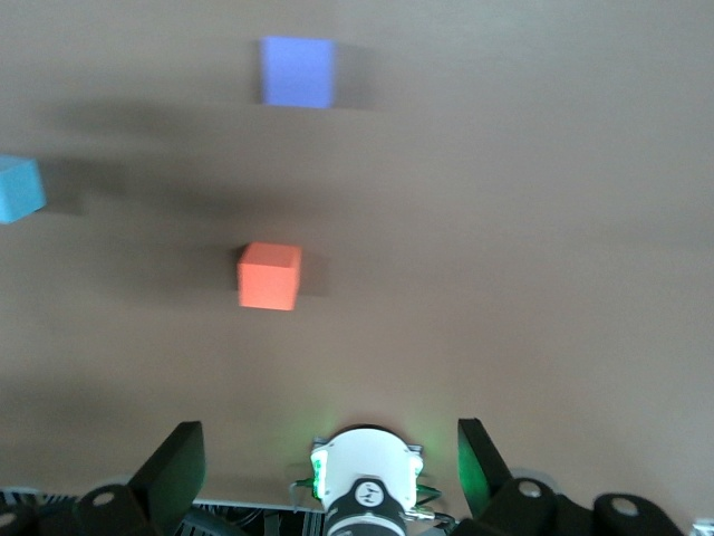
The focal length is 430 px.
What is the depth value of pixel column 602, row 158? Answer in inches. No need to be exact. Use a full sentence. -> The camera is separated from pixel column 602, row 158 by 19 inches.
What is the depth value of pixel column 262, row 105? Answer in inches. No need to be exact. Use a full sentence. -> The camera is separated from pixel column 262, row 105 by 19 inches.
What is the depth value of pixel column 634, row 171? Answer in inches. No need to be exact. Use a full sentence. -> The camera is separated from pixel column 634, row 171 by 20 inches.
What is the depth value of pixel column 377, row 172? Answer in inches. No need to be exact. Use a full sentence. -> The camera is separated from pixel column 377, row 172 by 20 inches.
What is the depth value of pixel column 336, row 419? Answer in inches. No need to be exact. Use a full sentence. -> The camera is separated from pixel column 336, row 419 by 28 inches.
